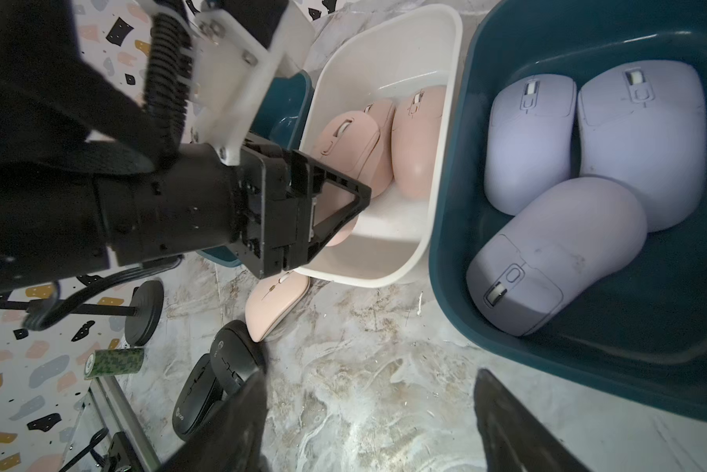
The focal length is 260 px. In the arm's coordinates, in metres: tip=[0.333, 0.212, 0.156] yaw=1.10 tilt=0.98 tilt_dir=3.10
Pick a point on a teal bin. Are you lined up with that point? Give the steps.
Teal bin: at (652, 338)
Where the gripper would land if lowered vertically: (467, 367)
Error right in the picture ≈ 0.109 m
Error up in the picture ≈ 0.018 m
Picture right, in the arm's axes = (cos(yaw), sin(yaw)) = (cos(1.10), sin(1.10)) = (0.454, 0.891)
Picture up, in the arm's axes = (-sin(yaw), cos(yaw)) = (-0.891, 0.454)
Move = error right * picture right + error up * picture up = 0.109 * (0.454, 0.891) + 0.018 * (-0.891, 0.454) = (0.033, 0.105) m
Goal = tip + move = (0.333, 0.212) + (0.033, 0.105) = (0.366, 0.317) m
Distance to move = sqrt(0.033^2 + 0.105^2) = 0.110 m
Lined up (within 0.02 m)? 0.110 >= 0.02, so no
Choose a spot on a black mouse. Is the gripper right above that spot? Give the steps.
Black mouse: at (236, 354)
Where the gripper would land if lowered vertically: (467, 367)
Error right in the picture ≈ -0.260 m
Error up in the picture ≈ 0.007 m
Picture right, in the arm's axes = (cos(yaw), sin(yaw)) = (cos(1.10), sin(1.10)) = (0.454, 0.891)
Picture up, in the arm's axes = (-sin(yaw), cos(yaw)) = (-0.891, 0.454)
Move = error right * picture right + error up * picture up = -0.260 * (0.454, 0.891) + 0.007 * (-0.891, 0.454) = (-0.124, -0.228) m
Goal = tip + move = (0.333, 0.212) + (-0.124, -0.228) = (0.209, -0.016) m
Distance to move = sqrt((-0.124)^2 + (-0.228)^2) = 0.260 m
Lined up (within 0.02 m)? 0.260 >= 0.02, so no
